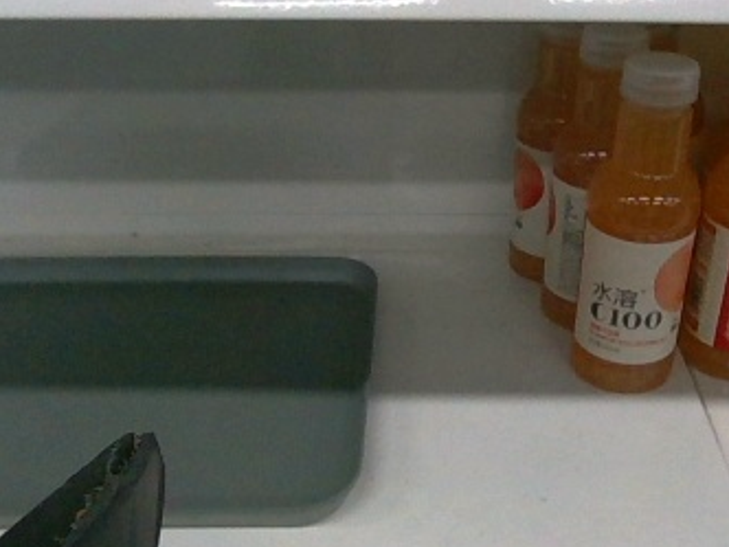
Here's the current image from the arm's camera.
Of the two, point (189, 537) and point (457, 286), which is closest to the camera? point (189, 537)
Quick one: how much further out is point (343, 233) than point (462, 532)? about 25.8 centimeters
Estimate how far from the lens point (585, 392) is. about 51.9 centimeters
Depth of point (249, 460) from the viewer? about 47.4 centimeters
Let me know the depth of point (550, 341). about 56.4 centimeters
